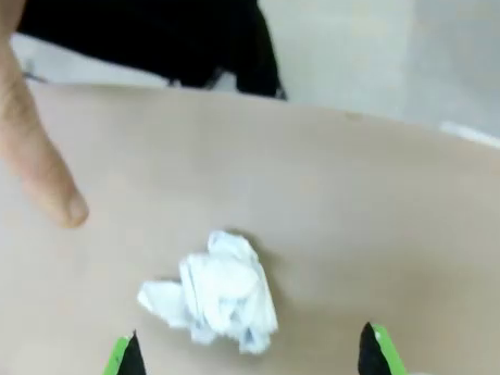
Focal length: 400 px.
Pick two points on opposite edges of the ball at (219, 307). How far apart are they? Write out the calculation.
True span ≈ 5.8 cm
Edge pixels: (183, 258), (254, 354)
Span in pixels = √((254 - 183)² + (354 - 258)²) = 119 px
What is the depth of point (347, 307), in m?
0.19
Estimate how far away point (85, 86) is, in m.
0.22
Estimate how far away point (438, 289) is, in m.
0.18
